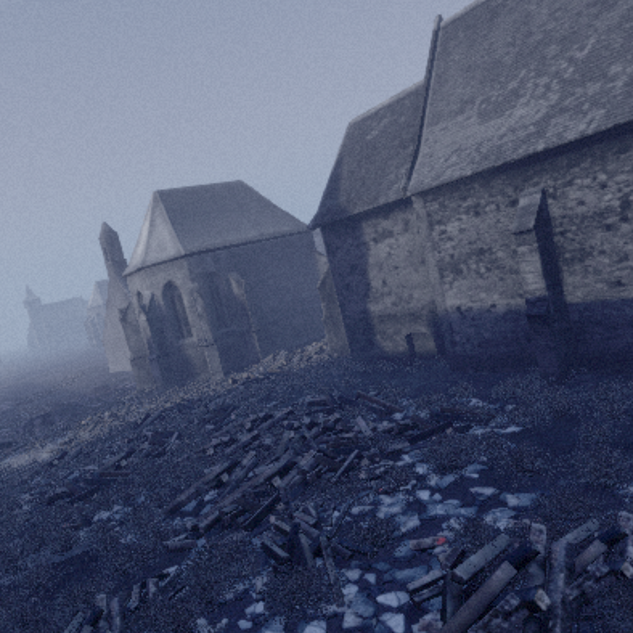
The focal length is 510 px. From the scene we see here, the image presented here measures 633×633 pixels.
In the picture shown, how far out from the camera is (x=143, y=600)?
9.12 metres

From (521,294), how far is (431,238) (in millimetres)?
3859

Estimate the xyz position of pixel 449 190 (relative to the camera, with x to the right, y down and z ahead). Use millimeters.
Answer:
(4559, -4438, 18589)

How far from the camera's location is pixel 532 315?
16.2 metres

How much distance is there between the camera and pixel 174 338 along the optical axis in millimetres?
30039

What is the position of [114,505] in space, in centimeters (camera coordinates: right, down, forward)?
(-579, 539, 1419)

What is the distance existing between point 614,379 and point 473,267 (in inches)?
219

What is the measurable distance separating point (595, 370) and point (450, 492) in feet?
26.4

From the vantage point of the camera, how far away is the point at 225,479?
1323 centimetres

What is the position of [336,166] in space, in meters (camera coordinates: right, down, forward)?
(0.88, -7.37, 25.38)

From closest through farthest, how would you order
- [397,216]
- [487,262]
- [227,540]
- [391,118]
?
1. [227,540]
2. [487,262]
3. [397,216]
4. [391,118]

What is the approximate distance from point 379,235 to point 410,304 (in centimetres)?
320

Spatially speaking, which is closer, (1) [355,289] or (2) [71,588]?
(2) [71,588]

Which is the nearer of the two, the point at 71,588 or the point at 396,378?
the point at 71,588

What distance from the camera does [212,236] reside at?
103 feet

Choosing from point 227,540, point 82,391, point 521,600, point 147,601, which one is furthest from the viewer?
point 82,391

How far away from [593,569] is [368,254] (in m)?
17.0

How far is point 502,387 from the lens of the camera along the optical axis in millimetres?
16123

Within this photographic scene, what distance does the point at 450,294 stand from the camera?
1963 cm

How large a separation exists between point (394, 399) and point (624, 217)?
27.9 feet

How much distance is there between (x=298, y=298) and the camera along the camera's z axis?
114ft

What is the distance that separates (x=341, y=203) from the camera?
23.5m
